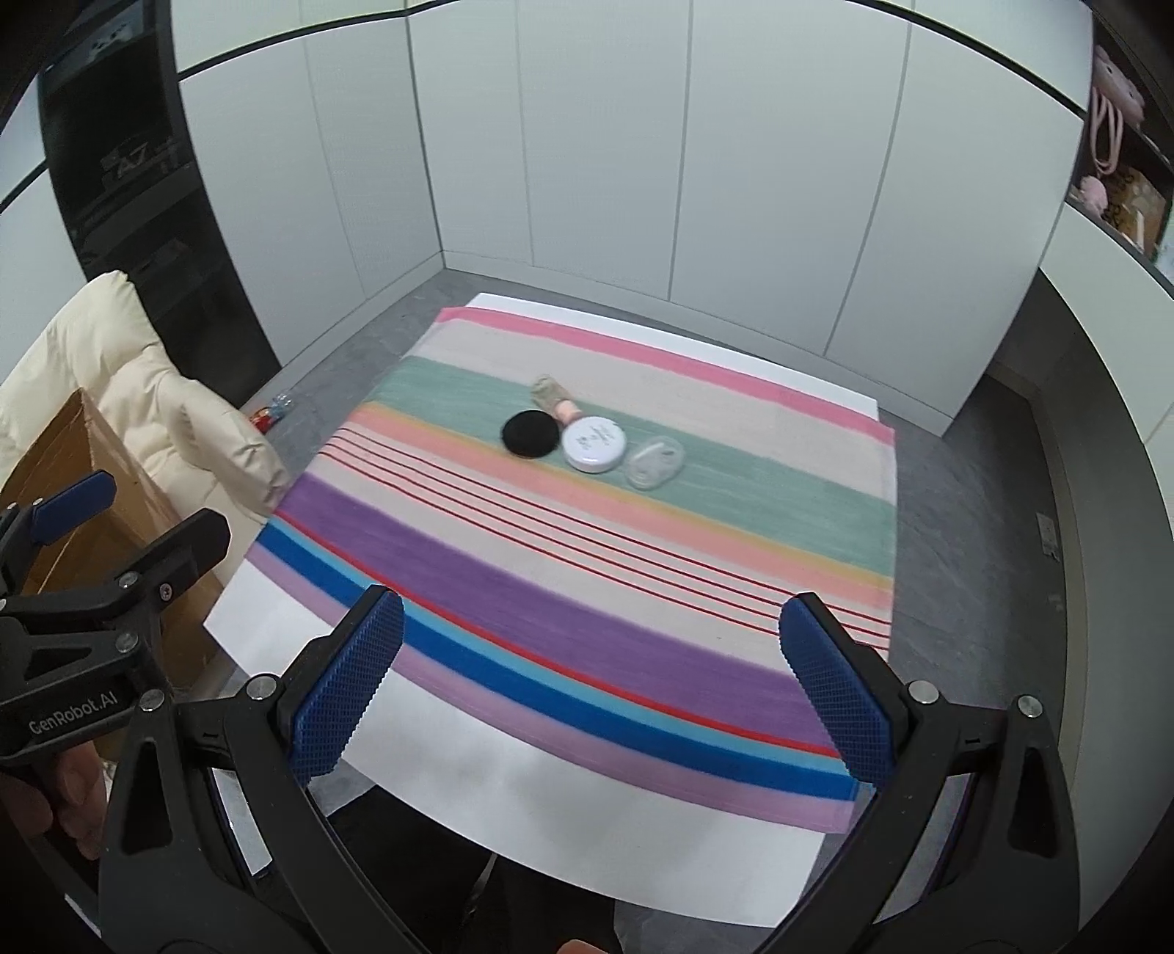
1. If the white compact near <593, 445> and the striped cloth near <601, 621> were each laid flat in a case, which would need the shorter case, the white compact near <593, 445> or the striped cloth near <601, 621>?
The white compact
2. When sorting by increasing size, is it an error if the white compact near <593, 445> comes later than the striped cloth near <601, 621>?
Yes
